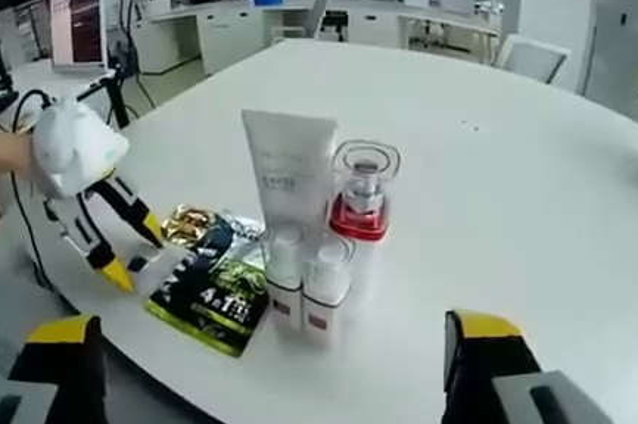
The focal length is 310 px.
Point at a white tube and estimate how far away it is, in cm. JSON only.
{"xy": [289, 146], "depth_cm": 18.4}
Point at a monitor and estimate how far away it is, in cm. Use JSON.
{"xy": [77, 6], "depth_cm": 53.4}
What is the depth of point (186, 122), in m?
0.621
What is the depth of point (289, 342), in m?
0.245
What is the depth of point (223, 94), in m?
0.722
